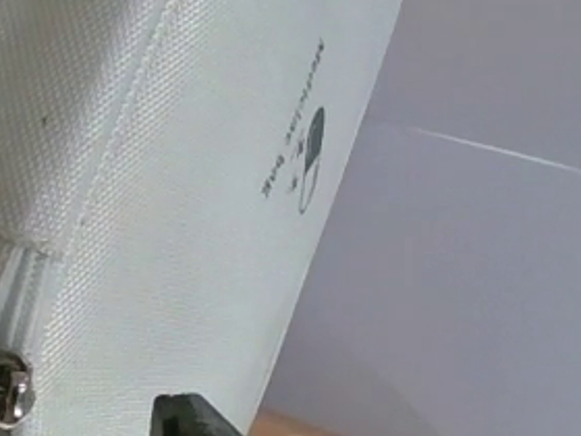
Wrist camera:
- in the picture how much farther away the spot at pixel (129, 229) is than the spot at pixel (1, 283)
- roughly 3.3 cm
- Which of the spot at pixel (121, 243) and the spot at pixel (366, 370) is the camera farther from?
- the spot at pixel (366, 370)
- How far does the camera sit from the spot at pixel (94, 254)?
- roughly 18.6 cm
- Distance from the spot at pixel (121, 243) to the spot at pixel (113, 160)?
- roughly 2.2 cm
